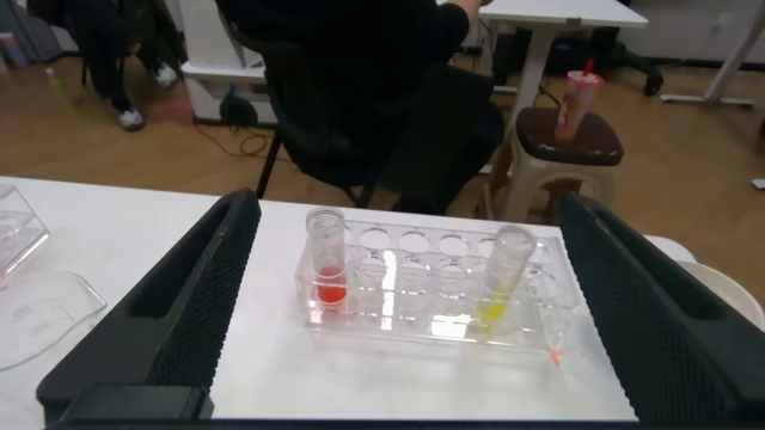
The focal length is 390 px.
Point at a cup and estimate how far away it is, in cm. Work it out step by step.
Location: (582, 84)
Opposite edges: (570, 139), (586, 74)
Size in pixels = √((586 − 570)² + (139 − 74)²) = 67 px
Real size ≈ 18.0 cm
Depth = focal length × real size / size in pixels = 390 × 18.0 / 67 = 104.8 cm
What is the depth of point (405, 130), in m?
0.857
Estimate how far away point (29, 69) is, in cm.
258.3
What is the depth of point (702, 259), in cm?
144.2
